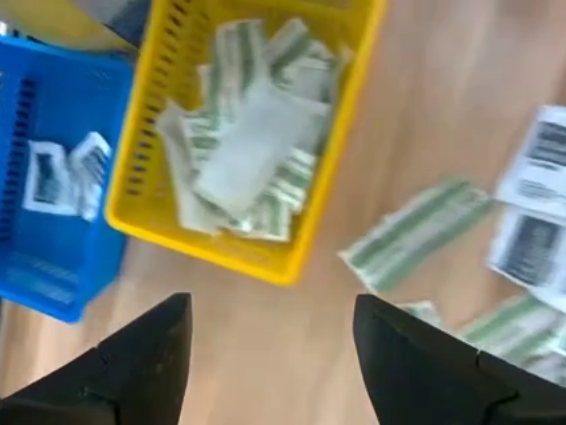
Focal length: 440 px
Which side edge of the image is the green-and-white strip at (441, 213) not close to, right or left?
left
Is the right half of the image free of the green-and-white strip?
no
